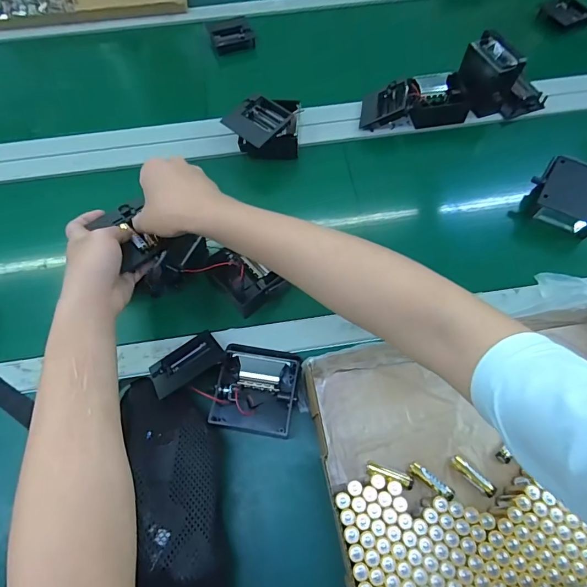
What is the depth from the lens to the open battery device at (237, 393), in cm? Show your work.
Edge pixels: (149, 367), (294, 405)
Physical span across the line of sight ≈ 16.9 cm
Span in the image = √((294 - 149)² + (405 - 367)²) = 150 px
Focal length ≈ 400 px
Distance = focal length × physical span / span in the image = 400 × 16.9 / 150 = 45.1 cm
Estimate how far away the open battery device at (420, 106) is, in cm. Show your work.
Edge pixels: (359, 118), (469, 104)
Physical span across the line of sight ≈ 17.9 cm
Span in the image = √((469 - 359)² + (118 - 104)²) = 111 px
Distance = focal length × physical span / span in the image = 400 × 17.9 / 111 = 64.5 cm
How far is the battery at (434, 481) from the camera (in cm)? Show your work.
Edge pixels: (409, 465), (453, 497)
Physical span across the line of sight ≈ 5.8 cm
Span in the image = √((453 - 409)² + (497 - 465)²) = 54 px
Distance = focal length × physical span / span in the image = 400 × 5.8 / 54 = 43.0 cm
